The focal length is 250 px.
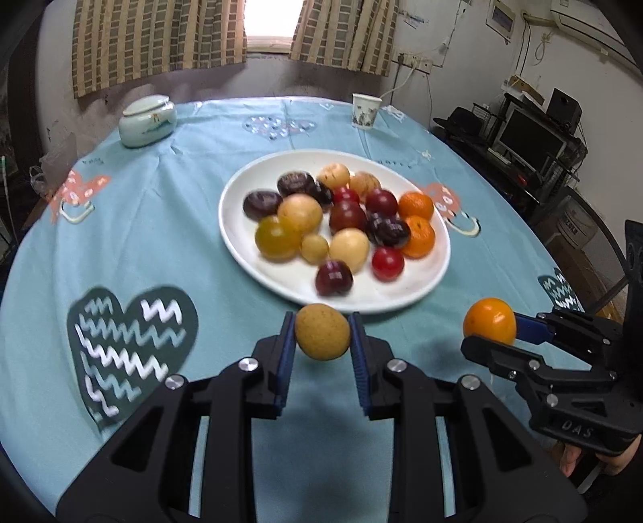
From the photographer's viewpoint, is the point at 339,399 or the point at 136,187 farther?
the point at 136,187

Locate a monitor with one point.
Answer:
[530, 138]

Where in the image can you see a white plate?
[237,209]

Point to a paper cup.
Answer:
[365,110]

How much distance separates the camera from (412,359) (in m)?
0.19

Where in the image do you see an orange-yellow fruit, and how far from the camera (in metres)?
(490,326), 0.116 metres

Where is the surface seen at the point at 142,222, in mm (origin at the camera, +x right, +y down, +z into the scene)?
(-215, -39, 237)

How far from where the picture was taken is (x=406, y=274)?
0.793ft

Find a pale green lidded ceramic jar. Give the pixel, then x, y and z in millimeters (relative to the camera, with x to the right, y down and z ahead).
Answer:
(147, 120), at (-333, -259, 333)

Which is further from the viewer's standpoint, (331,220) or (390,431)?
(331,220)

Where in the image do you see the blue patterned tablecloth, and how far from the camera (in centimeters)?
(160, 225), 24.0 centimeters

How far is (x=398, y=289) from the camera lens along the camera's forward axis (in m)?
0.22

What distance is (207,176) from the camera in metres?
0.31

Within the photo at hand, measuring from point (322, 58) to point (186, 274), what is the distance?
1036mm

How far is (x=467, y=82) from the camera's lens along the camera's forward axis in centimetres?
101.9

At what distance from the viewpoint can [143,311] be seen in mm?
170

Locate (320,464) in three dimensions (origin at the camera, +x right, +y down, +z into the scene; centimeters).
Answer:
(0.0, 14.1, 12.2)

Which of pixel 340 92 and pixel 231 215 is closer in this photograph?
pixel 231 215

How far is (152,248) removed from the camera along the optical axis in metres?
0.22

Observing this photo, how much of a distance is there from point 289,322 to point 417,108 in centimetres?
146.2

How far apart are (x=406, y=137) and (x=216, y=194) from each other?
1.569 feet

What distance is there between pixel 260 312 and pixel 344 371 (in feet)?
0.27

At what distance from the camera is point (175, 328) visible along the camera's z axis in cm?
17.0
